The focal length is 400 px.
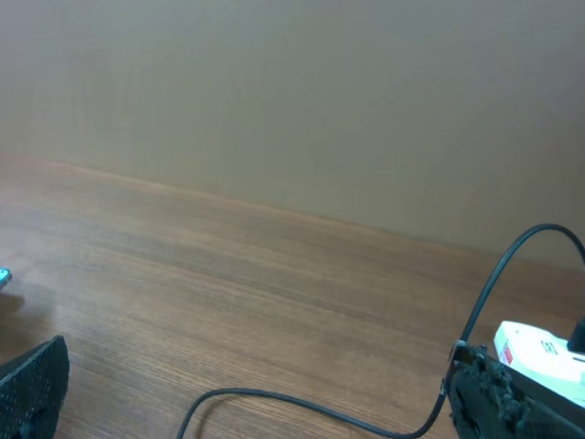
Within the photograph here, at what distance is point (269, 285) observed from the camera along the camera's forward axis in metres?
0.438

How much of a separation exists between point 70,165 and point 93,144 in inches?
2.37

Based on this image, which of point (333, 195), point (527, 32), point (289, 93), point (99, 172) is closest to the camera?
point (527, 32)

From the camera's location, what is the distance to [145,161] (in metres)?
0.671

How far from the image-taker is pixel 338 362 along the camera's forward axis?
13.76 inches

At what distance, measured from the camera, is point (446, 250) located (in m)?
0.576

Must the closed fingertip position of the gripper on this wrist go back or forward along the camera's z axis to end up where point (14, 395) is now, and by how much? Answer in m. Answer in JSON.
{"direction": "back", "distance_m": 0.024}

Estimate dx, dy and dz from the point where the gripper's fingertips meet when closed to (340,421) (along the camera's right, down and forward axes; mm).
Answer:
(43, 115, 202)

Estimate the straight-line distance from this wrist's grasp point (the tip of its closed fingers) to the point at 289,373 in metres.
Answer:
0.255

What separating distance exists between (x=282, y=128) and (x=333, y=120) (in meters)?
0.077

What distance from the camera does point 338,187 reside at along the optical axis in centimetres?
61.1

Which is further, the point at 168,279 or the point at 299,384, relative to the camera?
the point at 168,279

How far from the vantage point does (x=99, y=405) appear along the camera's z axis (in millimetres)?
274

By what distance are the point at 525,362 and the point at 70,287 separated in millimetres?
416

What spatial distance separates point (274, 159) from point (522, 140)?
1.097 ft

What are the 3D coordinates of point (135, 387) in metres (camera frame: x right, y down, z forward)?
(-0.121, 0.129, 0.294)

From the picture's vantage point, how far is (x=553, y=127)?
0.518 meters

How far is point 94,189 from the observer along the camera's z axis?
60.7 cm

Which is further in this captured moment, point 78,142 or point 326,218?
point 78,142

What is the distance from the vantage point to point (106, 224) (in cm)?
51.1

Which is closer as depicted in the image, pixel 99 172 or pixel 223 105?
pixel 223 105

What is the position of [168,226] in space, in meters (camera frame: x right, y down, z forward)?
(-0.170, 0.009, 0.530)

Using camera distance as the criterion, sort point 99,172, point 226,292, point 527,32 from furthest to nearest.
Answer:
point 99,172 → point 527,32 → point 226,292

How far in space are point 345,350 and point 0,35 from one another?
75.9 centimetres

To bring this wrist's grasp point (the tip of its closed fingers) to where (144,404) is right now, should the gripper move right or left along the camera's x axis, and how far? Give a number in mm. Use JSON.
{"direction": "left", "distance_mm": 101}

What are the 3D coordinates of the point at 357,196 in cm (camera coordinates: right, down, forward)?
(9.7, -3.4, 61.0)
